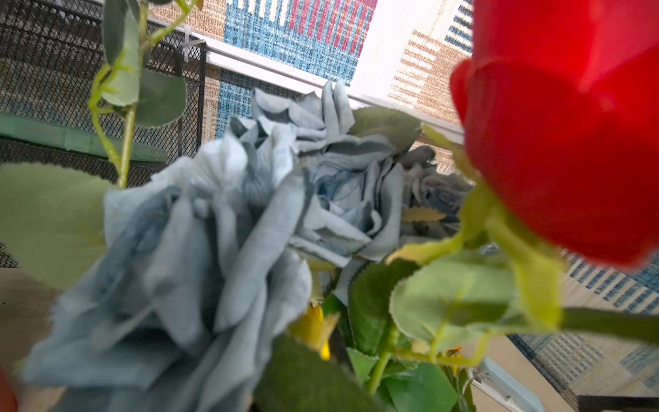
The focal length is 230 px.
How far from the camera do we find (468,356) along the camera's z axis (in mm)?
78

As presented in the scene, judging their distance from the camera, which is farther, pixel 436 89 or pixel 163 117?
pixel 436 89

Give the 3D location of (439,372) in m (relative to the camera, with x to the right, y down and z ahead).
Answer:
(0.041, 0.054, 0.078)

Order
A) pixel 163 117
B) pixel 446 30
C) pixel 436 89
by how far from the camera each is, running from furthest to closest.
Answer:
pixel 436 89 → pixel 446 30 → pixel 163 117

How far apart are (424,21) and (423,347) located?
0.468 metres

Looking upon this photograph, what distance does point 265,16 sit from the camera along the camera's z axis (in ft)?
1.105

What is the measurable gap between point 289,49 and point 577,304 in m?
0.783

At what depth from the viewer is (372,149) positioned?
10.6 centimetres

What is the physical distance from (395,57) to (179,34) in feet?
1.092

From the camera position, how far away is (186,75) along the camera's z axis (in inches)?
12.52

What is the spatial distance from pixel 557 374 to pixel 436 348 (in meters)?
0.766

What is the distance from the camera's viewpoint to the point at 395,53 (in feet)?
1.316

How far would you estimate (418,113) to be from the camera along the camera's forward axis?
0.463m

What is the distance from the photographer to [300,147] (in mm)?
97

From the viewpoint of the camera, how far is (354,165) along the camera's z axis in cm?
10.5

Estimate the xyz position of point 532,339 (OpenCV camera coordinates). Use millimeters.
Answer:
(545, 332, 586)

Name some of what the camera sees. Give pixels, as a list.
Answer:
- yellow bloom [314, 327]

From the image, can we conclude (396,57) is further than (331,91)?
Yes
